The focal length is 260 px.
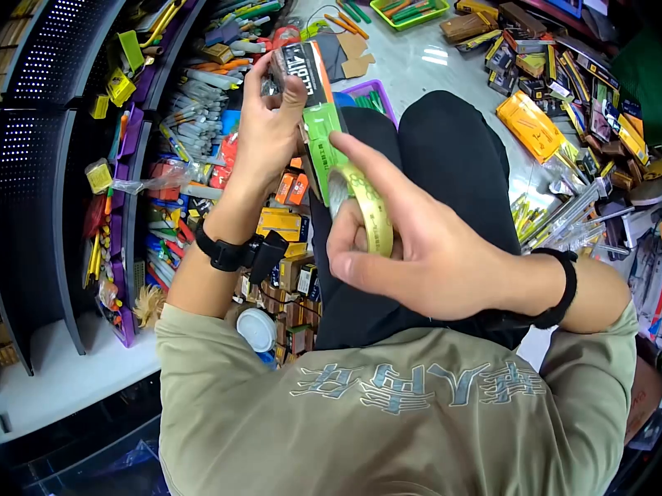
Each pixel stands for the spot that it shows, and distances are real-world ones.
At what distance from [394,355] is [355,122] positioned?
12.54 inches

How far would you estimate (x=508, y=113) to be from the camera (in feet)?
2.035

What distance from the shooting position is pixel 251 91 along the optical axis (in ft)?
0.735

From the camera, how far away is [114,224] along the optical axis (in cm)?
68.5

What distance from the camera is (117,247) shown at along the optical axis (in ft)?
2.406

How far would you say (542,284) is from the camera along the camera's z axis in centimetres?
13.9

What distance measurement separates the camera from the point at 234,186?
0.774ft

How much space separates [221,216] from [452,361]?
0.311 meters

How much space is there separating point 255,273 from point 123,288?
0.861 meters

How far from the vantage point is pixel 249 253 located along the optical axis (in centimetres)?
29.3

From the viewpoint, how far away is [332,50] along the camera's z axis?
80.6 cm

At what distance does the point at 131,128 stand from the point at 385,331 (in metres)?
0.922

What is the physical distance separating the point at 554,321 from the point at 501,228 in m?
0.168

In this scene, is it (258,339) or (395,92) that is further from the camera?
(258,339)

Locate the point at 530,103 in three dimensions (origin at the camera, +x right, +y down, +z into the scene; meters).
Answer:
(0.697, -0.499, 0.570)

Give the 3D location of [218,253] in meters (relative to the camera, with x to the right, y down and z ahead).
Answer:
(-0.123, 0.006, 0.262)

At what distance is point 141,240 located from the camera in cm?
99.7

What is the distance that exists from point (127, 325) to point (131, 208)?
0.481 m

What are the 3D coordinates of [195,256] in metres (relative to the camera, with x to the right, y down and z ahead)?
(-0.154, 0.010, 0.262)
